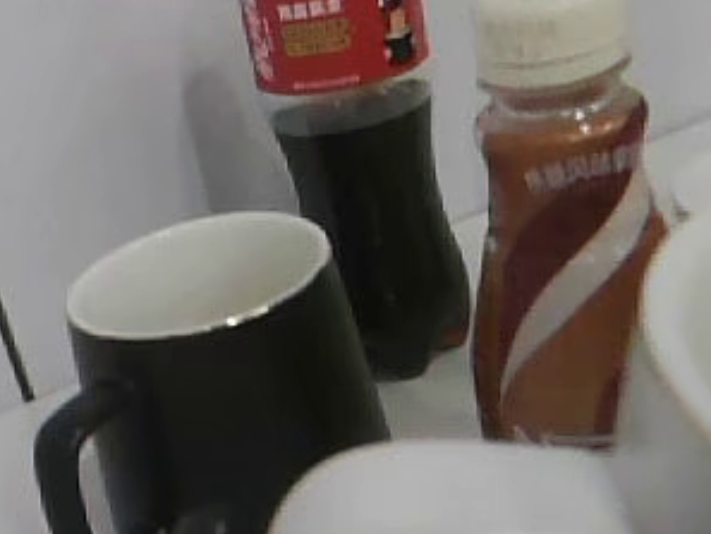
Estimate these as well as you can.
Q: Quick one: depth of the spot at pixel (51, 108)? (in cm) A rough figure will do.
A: That's 44 cm.
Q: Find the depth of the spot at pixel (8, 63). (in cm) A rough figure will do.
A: The camera is 43 cm from the spot at pixel (8, 63).
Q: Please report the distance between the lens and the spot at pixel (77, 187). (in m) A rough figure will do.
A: 0.46 m, roughly.
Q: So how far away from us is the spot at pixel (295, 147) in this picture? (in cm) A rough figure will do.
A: About 40 cm.
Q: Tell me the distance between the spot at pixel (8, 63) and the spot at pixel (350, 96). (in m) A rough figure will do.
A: Approximately 0.13 m.
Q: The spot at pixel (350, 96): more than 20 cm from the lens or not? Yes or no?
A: yes
